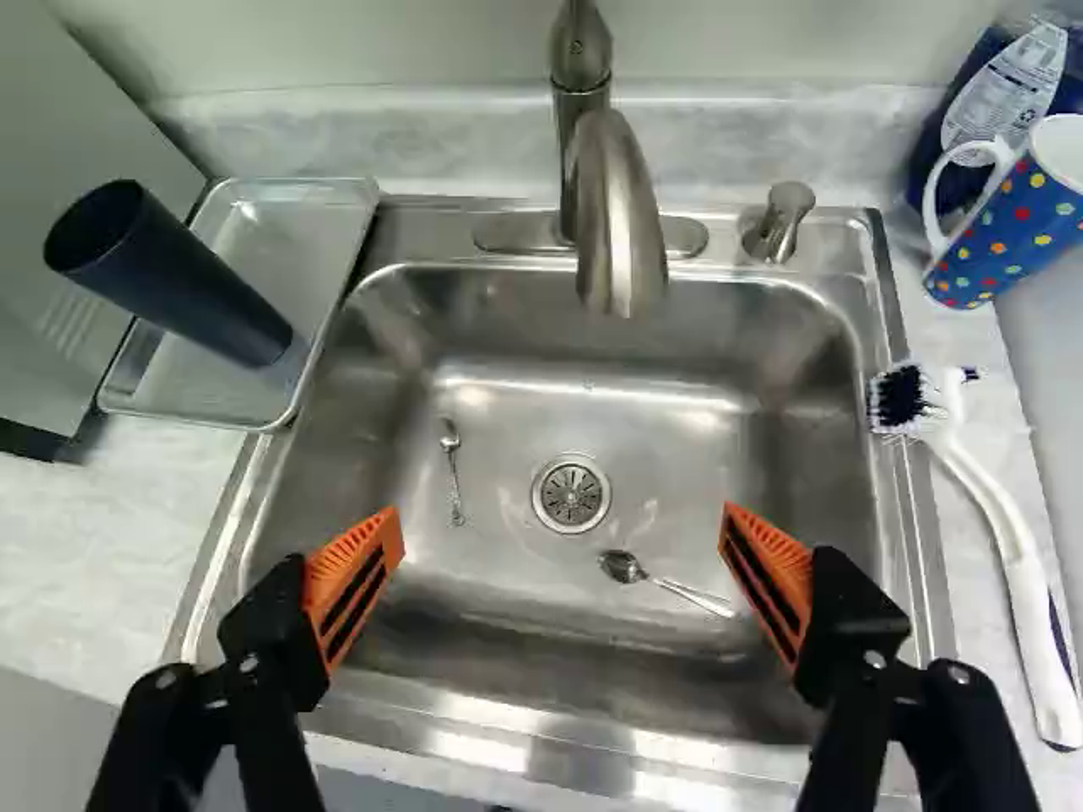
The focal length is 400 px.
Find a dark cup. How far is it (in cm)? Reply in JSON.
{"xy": [119, 244], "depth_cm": 27.3}
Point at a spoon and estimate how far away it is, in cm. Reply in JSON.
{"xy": [618, 565], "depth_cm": 52.4}
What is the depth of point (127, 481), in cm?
40.1
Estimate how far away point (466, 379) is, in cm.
62.2
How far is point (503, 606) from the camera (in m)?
0.525
